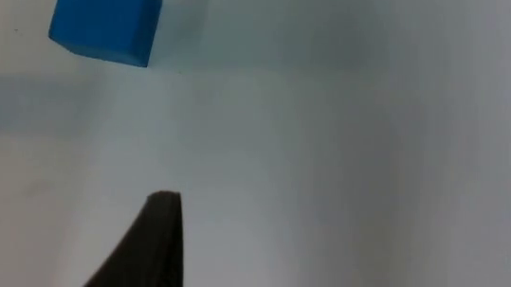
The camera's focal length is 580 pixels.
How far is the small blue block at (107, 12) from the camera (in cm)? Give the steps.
True size ≈ 6.2 cm
Edge pixels: (57, 1), (156, 23)
Size in the image = √((156 - 57)² + (23 - 1)²) = 101 px
Distance from the camera = focal length × true size / size in the image = 580 × 6.2 / 101 = 35.6 cm
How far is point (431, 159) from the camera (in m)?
0.343
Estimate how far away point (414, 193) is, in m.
0.340
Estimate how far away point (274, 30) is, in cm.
36.9
